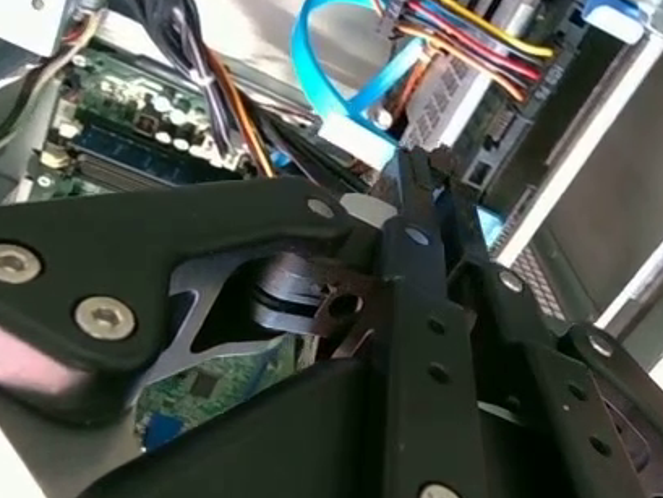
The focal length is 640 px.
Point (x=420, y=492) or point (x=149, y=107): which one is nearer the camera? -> Point (x=420, y=492)
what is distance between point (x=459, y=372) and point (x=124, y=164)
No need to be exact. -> Roughly 28 centimeters
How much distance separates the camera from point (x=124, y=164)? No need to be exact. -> Roughly 33 centimeters
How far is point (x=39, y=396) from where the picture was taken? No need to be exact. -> Roughly 7 centimeters
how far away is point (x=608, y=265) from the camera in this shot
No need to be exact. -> Roughly 26 centimeters
